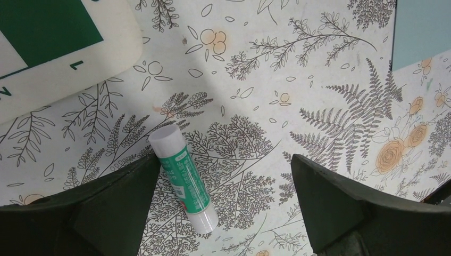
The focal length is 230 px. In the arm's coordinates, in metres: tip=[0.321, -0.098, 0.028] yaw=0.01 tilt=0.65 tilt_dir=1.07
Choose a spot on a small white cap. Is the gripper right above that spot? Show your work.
Small white cap: pixel (204, 221)
Spot straight below the gripper: (214, 148)
Gap right in the picture ≈ -0.014 m
Gap up in the picture ≈ -0.046 m
Picture right, in the arm's axes = (cos(yaw), sin(yaw)) = (cos(0.01), sin(0.01)) = (1.000, 0.010)
Picture up, in the arm's axes = (-sin(yaw), cos(yaw)) = (-0.010, 1.000)
Move = gap right × picture right + gap up × picture up = -0.014 × (1.000, 0.010) + (-0.046) × (-0.010, 1.000) = (-0.014, -0.046) m
Target = tip + move = (0.321, -0.098) + (-0.014, -0.046) = (0.307, -0.144) m
Distance to move = √((-0.014)² + (-0.046)²) = 0.048 m
Lined up (within 0.02 m)? 0.048 ≥ 0.02, so no
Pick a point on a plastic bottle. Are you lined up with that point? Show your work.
Plastic bottle: pixel (166, 138)
Spot straight below the gripper: (214, 148)
Gap right in the picture ≈ -0.035 m
Gap up in the picture ≈ 0.018 m
Picture right, in the arm's axes = (cos(yaw), sin(yaw)) = (cos(0.01), sin(0.01)) = (1.000, 0.010)
Picture up, in the arm's axes = (-sin(yaw), cos(yaw)) = (-0.010, 1.000)
Move = gap right × picture right + gap up × picture up = -0.035 × (1.000, 0.010) + 0.018 × (-0.010, 1.000) = (-0.035, 0.018) m
Target = tip + move = (0.321, -0.098) + (-0.035, 0.018) = (0.286, -0.080) m
Distance to move = √((-0.035)² + 0.018²) = 0.039 m
Lined up (within 0.02 m)? 0.039 ≥ 0.02, so no
